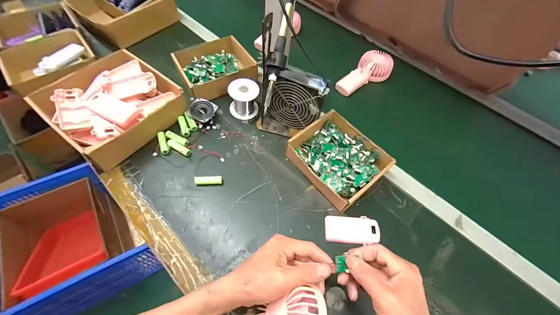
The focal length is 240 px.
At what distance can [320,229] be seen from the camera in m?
0.428

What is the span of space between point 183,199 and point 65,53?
49.7 centimetres

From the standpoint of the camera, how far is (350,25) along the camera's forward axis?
0.761 meters

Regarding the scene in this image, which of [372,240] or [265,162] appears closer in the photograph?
[372,240]

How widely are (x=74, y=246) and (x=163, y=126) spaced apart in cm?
85.9

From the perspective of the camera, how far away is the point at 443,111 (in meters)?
0.686

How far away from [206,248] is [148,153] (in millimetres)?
225

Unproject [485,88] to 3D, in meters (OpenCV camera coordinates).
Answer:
(0.520, -0.175, 0.603)

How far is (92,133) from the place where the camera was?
441 millimetres

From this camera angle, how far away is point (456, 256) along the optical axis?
1.347 feet

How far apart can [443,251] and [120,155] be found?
614mm

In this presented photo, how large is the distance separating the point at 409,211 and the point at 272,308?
12.32 inches

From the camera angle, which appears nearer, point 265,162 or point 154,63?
point 265,162

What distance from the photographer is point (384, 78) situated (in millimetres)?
640

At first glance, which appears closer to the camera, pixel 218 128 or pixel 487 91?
pixel 218 128

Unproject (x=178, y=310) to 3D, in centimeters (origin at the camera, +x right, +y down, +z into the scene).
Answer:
(-11.5, 17.4, 27.1)

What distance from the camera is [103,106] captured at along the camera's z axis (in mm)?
475

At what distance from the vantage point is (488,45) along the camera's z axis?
1.904 feet

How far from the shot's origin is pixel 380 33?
0.740m

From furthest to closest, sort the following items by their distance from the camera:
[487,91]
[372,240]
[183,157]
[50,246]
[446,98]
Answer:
[50,246] → [446,98] → [487,91] → [183,157] → [372,240]

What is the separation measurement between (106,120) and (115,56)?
6.92 inches

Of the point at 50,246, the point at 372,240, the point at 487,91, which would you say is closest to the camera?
the point at 372,240

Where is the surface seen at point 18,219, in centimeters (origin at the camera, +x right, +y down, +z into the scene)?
(-89.1, 21.3, 81.3)
